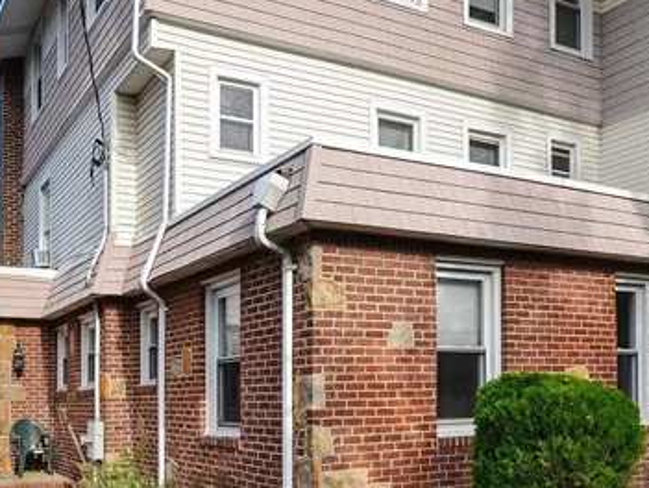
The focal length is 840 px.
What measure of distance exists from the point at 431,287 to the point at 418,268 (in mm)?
216

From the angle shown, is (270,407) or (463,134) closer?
(270,407)

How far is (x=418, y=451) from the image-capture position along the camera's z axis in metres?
7.06

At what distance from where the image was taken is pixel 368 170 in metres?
6.86

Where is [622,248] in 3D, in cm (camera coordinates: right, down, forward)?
(297, 5, 830)

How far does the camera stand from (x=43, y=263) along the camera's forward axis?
15.0m

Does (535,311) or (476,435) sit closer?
(476,435)

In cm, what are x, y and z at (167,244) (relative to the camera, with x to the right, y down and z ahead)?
(-174, 1, 947)

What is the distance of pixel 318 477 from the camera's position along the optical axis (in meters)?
6.49

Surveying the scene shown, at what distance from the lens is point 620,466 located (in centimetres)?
594

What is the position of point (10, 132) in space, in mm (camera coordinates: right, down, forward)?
(-6584, -2339, 18103)

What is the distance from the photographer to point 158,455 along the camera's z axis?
953 cm

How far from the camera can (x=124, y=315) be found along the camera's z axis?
10.7 metres

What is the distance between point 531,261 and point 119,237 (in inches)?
215

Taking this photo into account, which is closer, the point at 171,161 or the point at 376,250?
the point at 376,250

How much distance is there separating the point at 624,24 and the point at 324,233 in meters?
8.75

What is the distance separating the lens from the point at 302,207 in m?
6.42

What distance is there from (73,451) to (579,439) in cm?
830

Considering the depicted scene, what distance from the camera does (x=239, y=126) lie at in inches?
411

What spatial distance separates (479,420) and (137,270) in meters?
5.38

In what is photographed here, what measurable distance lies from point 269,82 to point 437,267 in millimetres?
4235

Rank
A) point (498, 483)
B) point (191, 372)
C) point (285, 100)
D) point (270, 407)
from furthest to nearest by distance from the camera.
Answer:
point (285, 100) > point (191, 372) > point (270, 407) > point (498, 483)

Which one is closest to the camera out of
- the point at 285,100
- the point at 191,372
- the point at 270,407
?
the point at 270,407
